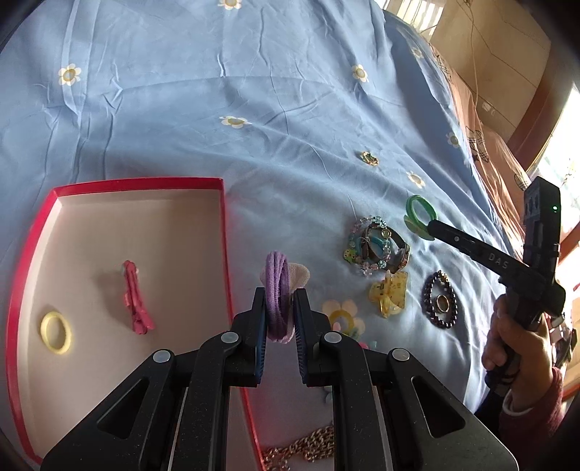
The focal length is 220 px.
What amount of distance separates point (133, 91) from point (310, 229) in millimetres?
361

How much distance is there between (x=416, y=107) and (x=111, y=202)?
692 mm

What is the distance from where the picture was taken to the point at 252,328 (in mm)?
85

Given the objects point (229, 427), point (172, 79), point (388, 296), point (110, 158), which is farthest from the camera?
point (172, 79)

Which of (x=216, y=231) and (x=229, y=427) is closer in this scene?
(x=229, y=427)

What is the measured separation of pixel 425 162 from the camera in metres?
0.45

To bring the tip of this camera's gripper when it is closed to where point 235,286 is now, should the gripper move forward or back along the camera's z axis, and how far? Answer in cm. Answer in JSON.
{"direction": "forward", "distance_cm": 4.7}

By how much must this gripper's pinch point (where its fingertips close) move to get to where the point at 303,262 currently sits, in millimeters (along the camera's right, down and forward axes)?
(22, -13, 74)

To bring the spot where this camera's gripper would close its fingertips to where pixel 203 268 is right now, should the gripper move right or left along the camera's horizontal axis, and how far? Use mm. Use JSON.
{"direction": "left", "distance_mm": 63}

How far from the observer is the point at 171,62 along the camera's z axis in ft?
0.86

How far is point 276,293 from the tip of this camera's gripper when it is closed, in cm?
1.8

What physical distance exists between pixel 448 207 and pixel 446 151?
0.26 m

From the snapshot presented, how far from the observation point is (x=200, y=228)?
0.651ft

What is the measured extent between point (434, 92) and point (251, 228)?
0.66m

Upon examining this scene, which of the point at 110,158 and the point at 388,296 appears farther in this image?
the point at 110,158

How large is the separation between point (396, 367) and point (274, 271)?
80 mm

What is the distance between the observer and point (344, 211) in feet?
0.81

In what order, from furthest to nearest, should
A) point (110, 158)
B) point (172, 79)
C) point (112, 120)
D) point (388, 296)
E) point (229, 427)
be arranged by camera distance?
1. point (172, 79)
2. point (112, 120)
3. point (110, 158)
4. point (388, 296)
5. point (229, 427)

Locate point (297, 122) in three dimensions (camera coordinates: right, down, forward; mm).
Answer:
(30, -193, 337)

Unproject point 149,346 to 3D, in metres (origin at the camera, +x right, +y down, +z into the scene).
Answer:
(-0.096, 0.080, 0.131)

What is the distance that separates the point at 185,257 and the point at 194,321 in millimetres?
56

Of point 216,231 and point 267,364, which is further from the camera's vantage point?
point 216,231

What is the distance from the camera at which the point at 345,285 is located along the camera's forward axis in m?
0.20

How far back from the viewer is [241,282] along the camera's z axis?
18.1 centimetres

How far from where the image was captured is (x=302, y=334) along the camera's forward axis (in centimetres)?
8.3

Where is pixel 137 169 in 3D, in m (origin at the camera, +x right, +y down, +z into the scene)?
(-0.165, -0.079, 0.213)

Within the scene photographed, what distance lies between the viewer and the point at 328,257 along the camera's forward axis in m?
0.21
